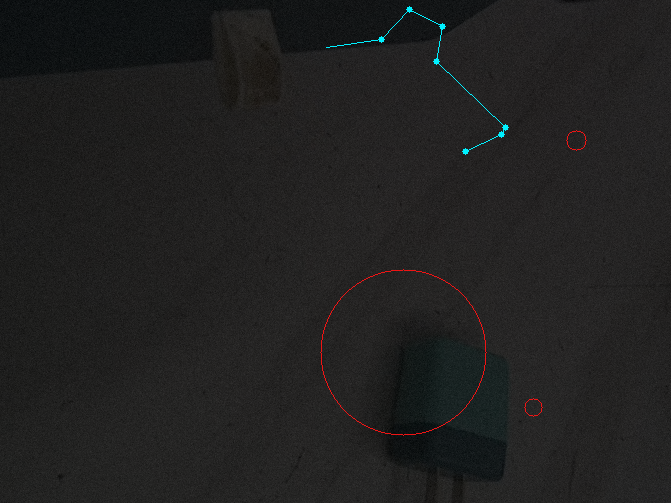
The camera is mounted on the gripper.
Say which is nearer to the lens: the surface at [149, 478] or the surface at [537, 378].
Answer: The surface at [149, 478]
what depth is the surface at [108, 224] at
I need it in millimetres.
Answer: 241 millimeters
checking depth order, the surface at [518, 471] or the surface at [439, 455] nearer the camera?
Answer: The surface at [439, 455]
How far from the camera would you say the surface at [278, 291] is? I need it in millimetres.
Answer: 269 millimeters
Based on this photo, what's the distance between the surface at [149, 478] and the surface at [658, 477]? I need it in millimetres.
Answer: 262 millimeters
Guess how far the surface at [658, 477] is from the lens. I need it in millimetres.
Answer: 360 millimeters
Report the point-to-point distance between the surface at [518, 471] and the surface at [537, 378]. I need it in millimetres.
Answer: 41 millimeters
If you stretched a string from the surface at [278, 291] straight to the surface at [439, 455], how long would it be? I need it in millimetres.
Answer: 83 millimeters
